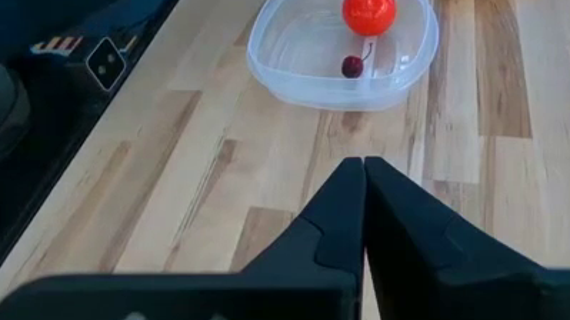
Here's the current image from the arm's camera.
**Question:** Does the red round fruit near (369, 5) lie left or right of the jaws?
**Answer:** Right.

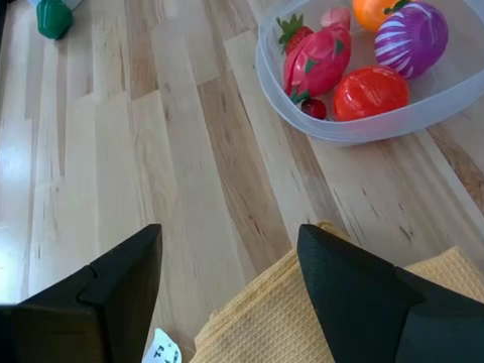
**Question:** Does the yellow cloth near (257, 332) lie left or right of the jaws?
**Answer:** Right.

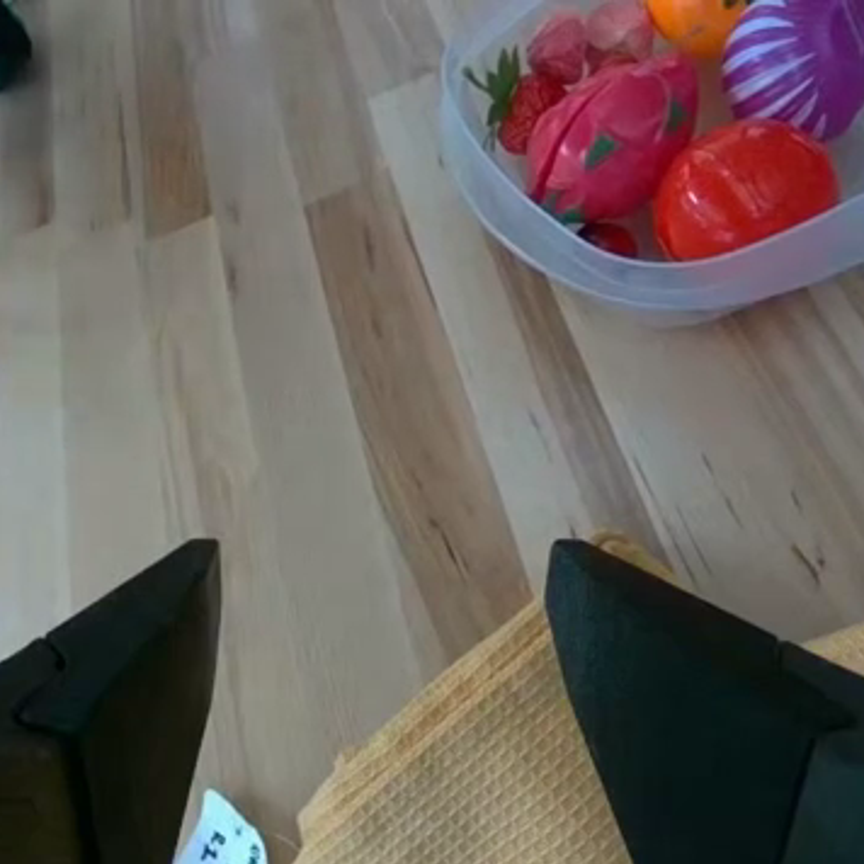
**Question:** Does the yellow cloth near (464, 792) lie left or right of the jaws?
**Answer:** Right.

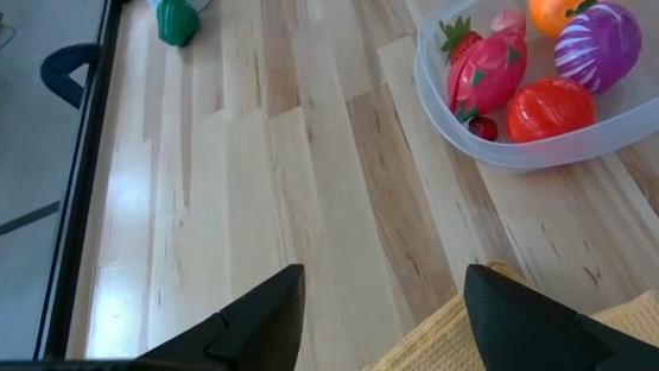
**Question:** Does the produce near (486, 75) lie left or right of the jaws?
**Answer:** Right.

